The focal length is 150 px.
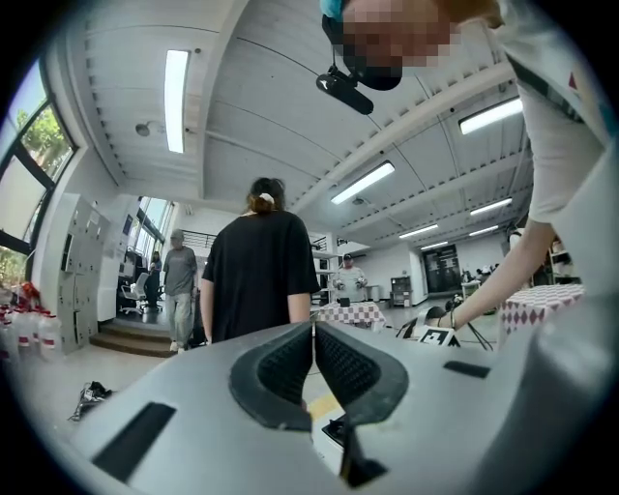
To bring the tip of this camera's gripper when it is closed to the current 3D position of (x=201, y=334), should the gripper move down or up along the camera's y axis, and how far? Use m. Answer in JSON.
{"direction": "down", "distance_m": 0.724}

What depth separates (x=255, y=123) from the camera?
1370 millimetres

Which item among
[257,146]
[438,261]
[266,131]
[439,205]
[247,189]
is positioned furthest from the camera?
[438,261]

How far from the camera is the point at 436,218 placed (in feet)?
12.838

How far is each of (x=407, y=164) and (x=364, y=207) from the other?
5.064ft

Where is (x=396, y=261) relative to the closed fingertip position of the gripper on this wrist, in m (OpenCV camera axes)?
(3.409, 0.470, 5.209)

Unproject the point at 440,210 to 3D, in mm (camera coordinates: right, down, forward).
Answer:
(3937, -1159, 3469)

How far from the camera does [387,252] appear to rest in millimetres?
5639

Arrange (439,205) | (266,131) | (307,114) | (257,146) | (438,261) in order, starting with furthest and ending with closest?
(438,261) → (439,205) → (257,146) → (266,131) → (307,114)

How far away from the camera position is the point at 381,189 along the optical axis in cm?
280.0

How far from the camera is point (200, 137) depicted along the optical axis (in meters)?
1.277

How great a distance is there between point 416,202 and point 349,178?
2005mm

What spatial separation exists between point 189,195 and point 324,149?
258.3 cm

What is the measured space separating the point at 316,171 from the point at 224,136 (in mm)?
1499

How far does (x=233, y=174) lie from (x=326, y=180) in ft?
5.254

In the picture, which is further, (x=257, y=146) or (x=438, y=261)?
(x=438, y=261)

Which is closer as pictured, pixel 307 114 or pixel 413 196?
pixel 307 114

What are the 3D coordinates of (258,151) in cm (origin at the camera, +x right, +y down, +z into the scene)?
(-73.9, -139.4, 179.4)

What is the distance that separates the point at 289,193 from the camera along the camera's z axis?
114.72 inches

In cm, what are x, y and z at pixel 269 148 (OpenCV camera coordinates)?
(-57.9, -141.5, 177.8)

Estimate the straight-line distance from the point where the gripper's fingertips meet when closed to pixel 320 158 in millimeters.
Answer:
2404

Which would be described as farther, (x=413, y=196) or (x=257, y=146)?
(x=413, y=196)

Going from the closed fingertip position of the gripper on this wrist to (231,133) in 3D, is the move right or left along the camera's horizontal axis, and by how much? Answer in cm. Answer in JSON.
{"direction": "left", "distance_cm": 101.5}

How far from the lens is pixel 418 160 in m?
1.915

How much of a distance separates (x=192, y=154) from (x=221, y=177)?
654mm

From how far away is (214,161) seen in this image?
6.016 ft

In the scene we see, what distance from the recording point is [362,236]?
5.202 m
